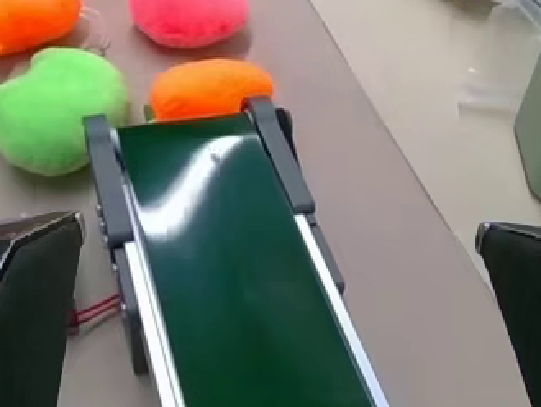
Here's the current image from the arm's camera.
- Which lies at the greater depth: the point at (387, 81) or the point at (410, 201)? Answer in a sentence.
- Looking at the point at (387, 81) and the point at (410, 201), the one further back is the point at (387, 81).
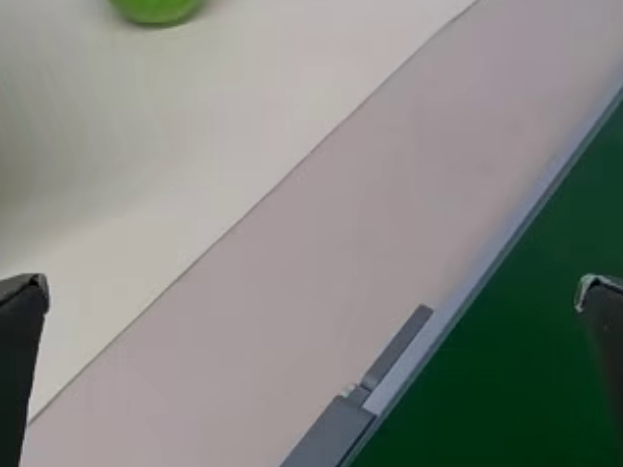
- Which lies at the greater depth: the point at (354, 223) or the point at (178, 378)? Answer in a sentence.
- Looking at the point at (354, 223) and the point at (178, 378), the one further back is the point at (354, 223).
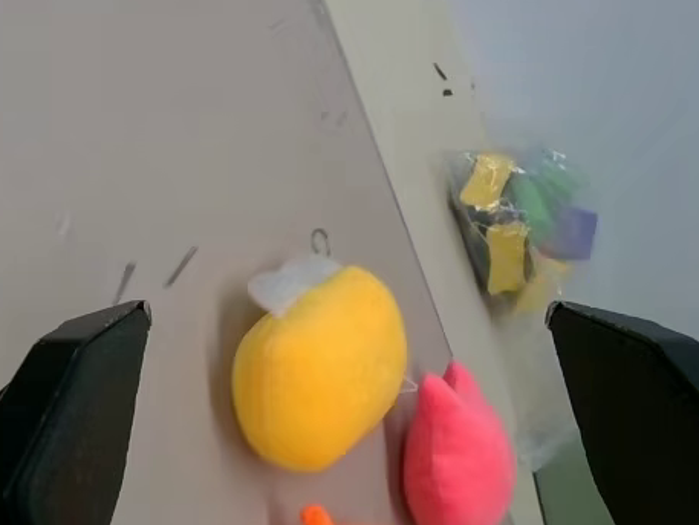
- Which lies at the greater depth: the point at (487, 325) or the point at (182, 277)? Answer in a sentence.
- Looking at the point at (487, 325) and the point at (182, 277), the one further back is the point at (487, 325).
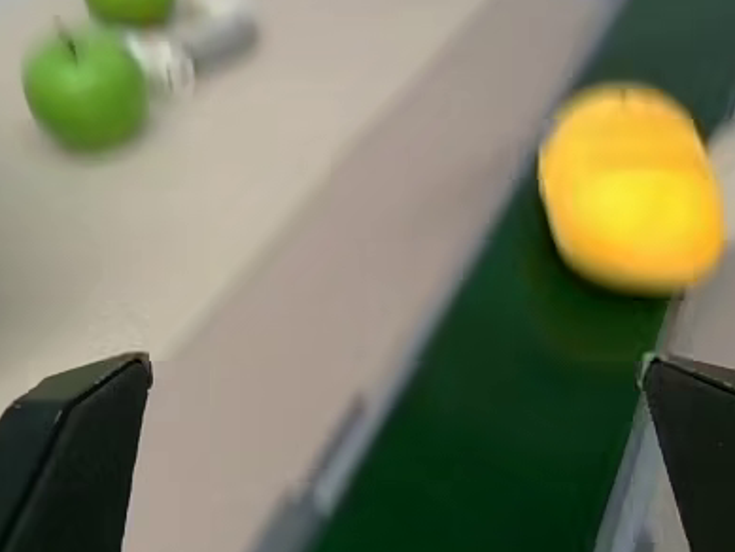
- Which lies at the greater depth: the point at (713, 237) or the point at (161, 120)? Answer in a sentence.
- Looking at the point at (713, 237) and the point at (161, 120), the one further back is the point at (161, 120).
